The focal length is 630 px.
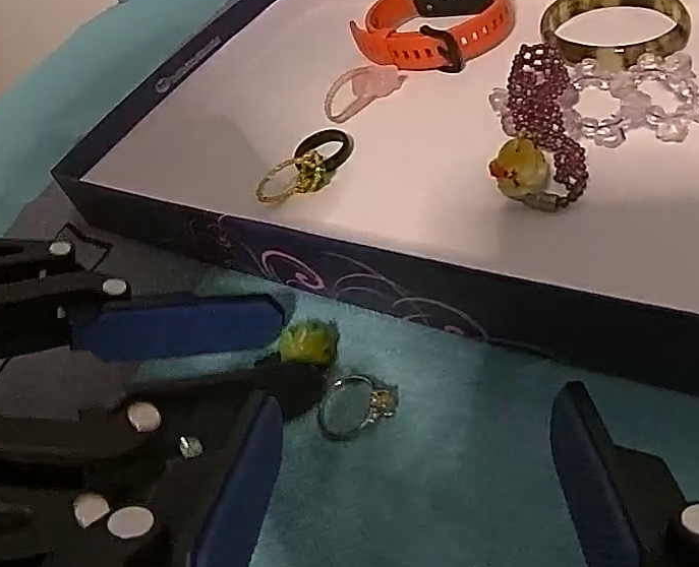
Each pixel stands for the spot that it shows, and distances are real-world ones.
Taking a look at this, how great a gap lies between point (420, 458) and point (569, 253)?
69mm

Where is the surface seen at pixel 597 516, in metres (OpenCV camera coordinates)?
(0.037, 0.036, 0.085)

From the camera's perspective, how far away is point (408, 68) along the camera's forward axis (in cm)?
25.1

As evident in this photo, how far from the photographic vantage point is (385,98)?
244mm

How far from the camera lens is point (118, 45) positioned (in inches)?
17.49

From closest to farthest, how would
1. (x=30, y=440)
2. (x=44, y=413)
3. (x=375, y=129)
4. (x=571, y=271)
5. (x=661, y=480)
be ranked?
1. (x=661, y=480)
2. (x=30, y=440)
3. (x=571, y=271)
4. (x=44, y=413)
5. (x=375, y=129)

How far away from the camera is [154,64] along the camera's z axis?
380mm

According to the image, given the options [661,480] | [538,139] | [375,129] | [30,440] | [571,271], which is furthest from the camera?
[375,129]

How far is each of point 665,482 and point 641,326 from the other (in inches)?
1.66

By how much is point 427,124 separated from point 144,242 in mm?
119

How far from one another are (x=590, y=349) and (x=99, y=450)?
10.7 centimetres

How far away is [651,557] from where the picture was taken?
0.068 meters

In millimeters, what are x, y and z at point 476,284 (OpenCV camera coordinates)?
(28, 0, 135)

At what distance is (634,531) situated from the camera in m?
0.073

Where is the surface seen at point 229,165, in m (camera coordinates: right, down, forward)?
(-0.051, -0.049, 0.254)

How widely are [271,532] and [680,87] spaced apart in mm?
190

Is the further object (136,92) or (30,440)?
(136,92)

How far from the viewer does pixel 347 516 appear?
5.51 inches

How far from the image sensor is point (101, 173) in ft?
0.871

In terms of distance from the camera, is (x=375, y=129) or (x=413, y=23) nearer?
(x=375, y=129)

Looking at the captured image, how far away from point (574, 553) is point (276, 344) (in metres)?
0.105

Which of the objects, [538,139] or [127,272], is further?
[127,272]

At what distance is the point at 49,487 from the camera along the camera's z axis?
111mm
